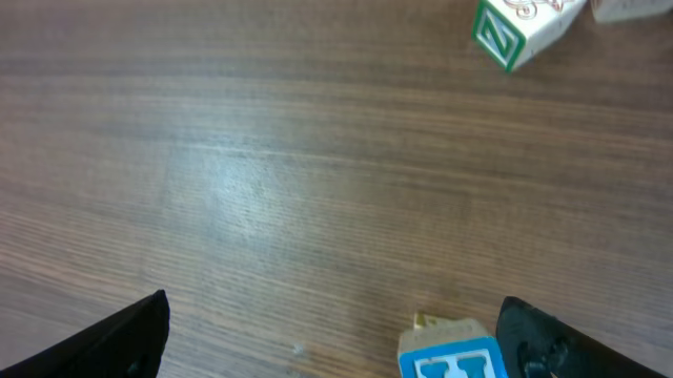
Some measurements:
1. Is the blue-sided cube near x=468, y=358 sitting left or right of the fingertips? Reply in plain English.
Right, I think.
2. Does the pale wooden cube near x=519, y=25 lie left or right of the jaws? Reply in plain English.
Pretty sure it's right.
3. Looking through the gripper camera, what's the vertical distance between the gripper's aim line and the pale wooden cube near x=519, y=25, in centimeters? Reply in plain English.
Approximately 7cm up.
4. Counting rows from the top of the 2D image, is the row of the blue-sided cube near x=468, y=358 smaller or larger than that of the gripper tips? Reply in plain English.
The row number is larger for the blue-sided cube near x=468, y=358.
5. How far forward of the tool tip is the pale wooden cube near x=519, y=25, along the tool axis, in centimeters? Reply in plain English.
Roughly 9cm ahead of the tips.
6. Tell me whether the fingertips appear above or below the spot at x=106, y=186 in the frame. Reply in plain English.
The fingertips appear below the spot at x=106, y=186 in the frame.
